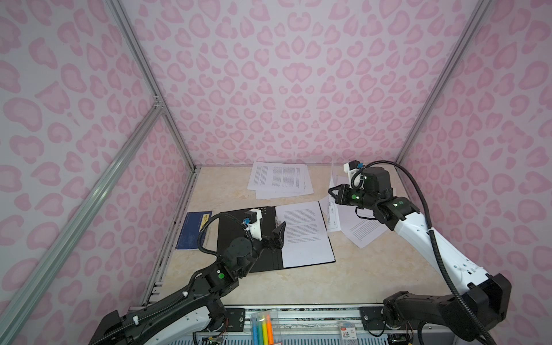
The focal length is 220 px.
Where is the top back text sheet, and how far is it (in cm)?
(263, 176), 118.0 cm
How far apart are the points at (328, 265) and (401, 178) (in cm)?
70.1
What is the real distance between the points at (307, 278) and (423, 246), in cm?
48.0
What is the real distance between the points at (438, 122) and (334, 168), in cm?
51.7
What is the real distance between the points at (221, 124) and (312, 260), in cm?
76.5
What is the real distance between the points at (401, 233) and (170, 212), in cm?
101.0
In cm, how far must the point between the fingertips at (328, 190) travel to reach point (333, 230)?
14.1
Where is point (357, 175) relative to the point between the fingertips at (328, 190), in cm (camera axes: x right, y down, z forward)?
6.5, -5.0, -11.7
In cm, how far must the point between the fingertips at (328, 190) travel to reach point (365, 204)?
16.9
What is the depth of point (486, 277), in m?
0.410
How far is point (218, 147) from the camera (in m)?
1.169
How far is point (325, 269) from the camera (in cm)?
86.2
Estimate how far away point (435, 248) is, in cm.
44.8
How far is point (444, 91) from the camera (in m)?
0.899
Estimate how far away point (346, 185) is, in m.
0.671
